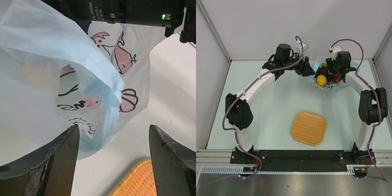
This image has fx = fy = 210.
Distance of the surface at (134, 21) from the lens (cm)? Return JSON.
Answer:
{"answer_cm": 21.7}
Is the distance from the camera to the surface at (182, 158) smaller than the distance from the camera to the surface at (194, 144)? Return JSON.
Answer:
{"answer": true}
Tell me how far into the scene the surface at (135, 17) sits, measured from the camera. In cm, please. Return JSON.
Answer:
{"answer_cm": 21.2}
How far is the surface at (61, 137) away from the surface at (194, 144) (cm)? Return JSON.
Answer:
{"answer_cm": 47.1}
